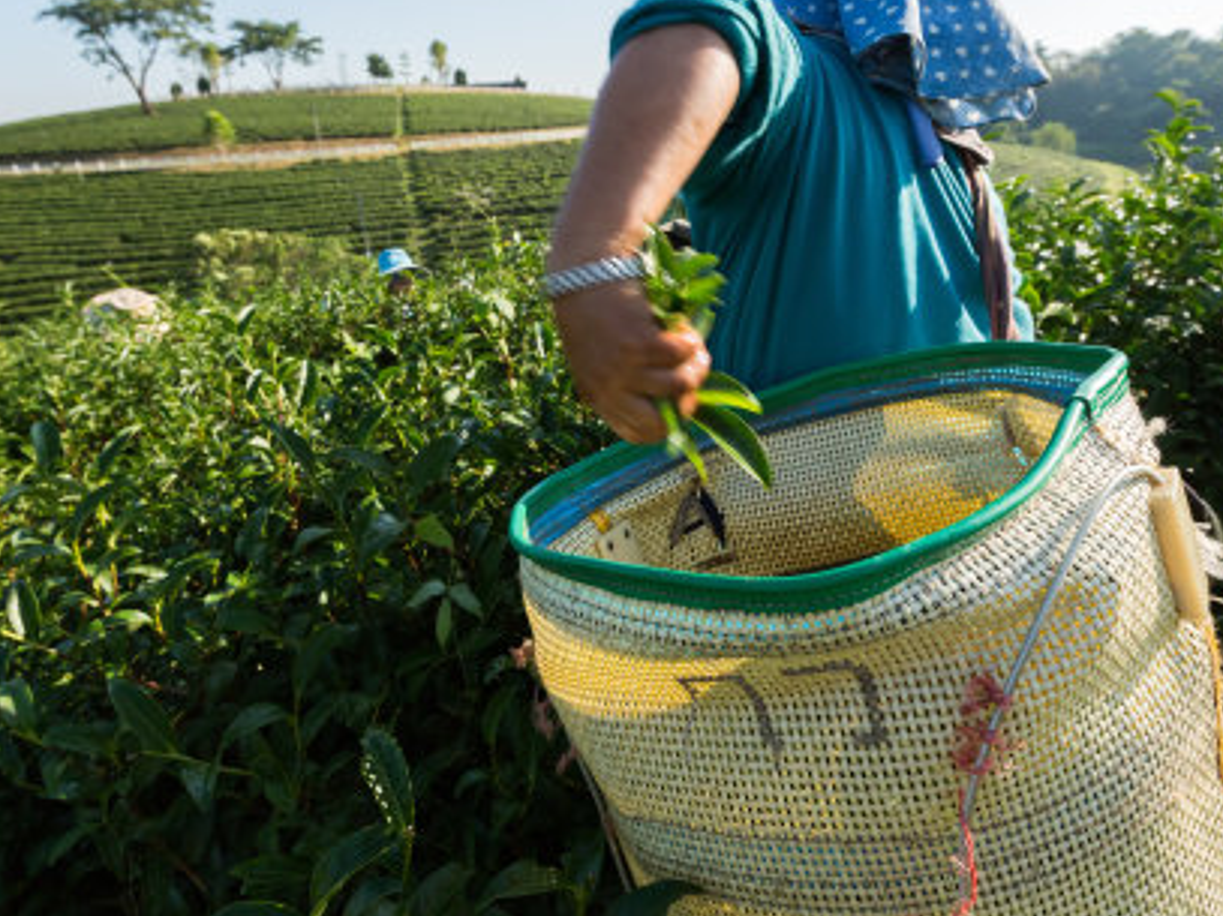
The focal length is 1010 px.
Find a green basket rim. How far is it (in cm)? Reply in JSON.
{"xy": [836, 578], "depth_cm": 70.7}
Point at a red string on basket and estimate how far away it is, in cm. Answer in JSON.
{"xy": [972, 764], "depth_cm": 73.3}
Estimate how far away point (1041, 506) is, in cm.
78.0
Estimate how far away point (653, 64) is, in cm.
80.3
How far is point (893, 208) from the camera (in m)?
1.052
